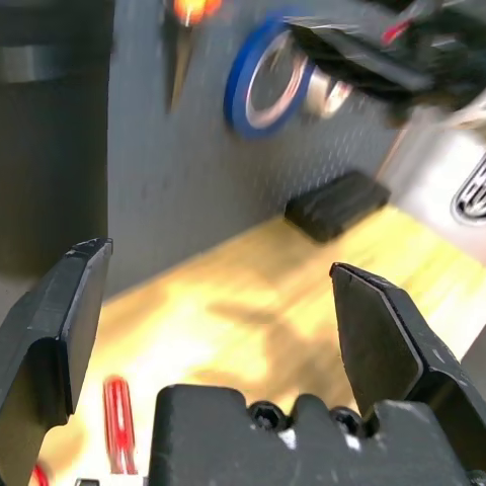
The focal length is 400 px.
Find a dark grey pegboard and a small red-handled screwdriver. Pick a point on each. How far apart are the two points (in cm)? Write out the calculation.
Dark grey pegboard: pixel (191, 184), depth ≈ 38.2 cm
Small red-handled screwdriver: pixel (118, 424), depth ≈ 35.2 cm
Gap across the image ≈ 22.6 cm
Depth gap = 38.2 - 35.2 = 3.0 cm
Straight-line distance = √(gap across the image² + depth gap²) = √(22.6² + 3.0²) = 22.8 cm
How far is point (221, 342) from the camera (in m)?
0.421
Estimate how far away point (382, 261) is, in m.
0.534
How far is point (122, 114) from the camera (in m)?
0.287
